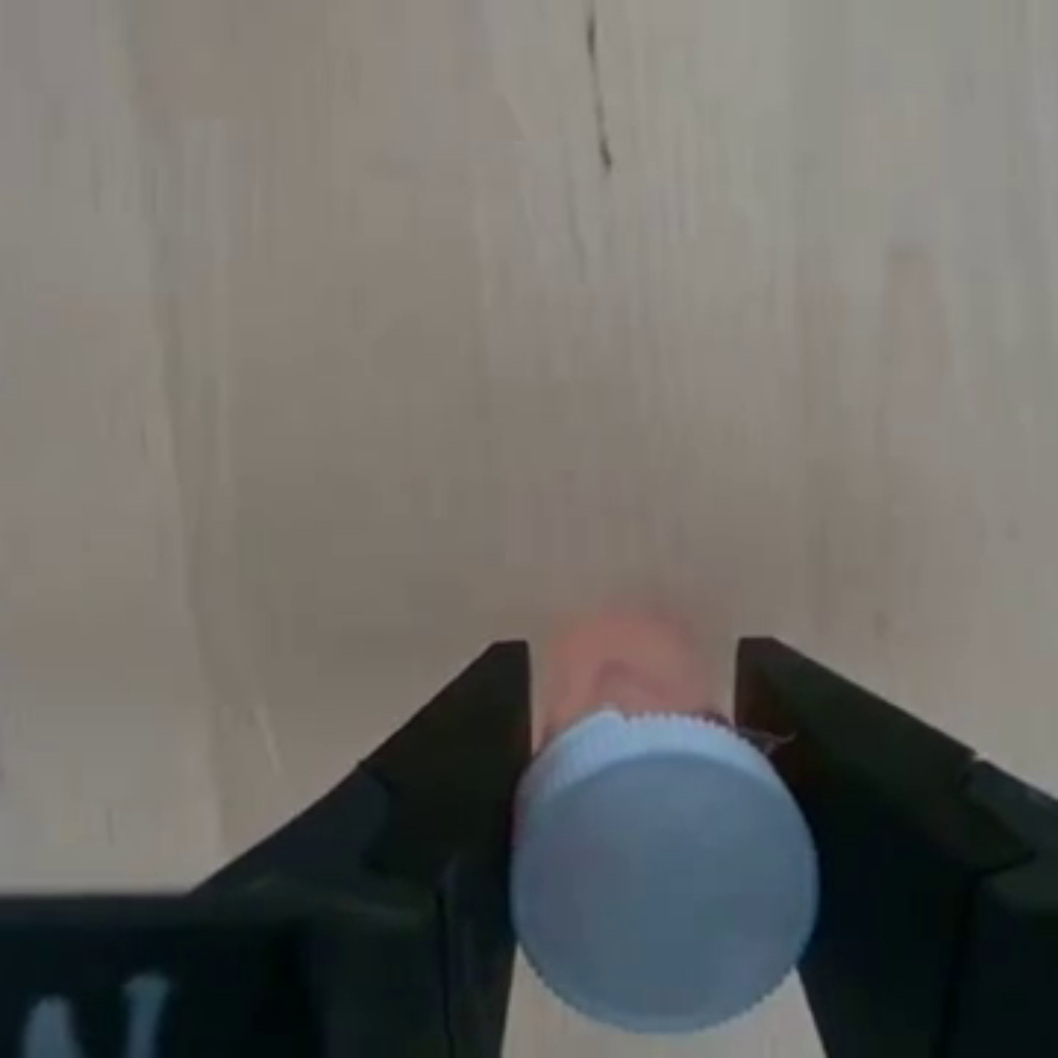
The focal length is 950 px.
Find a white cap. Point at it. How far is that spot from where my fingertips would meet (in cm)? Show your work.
Where the fingertips would meet: pixel (649, 679), depth: about 10.9 cm
White cap: pixel (665, 868), depth: about 7.6 cm
Forward = object depth - fingertip depth = 7.6 - 10.9 = -3.3 cm
Right of the fingertips: about -0.2 cm
Down from the fingertips: about 1.0 cm
Distance = sqrt(forward^2 + right^2 + down^2) = sqrt((-3.3)^2 + (-0.2)^2 + 1.0^2) = 3.5 cm
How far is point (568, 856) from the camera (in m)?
0.07
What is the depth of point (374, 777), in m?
0.07
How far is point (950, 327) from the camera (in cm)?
13.8
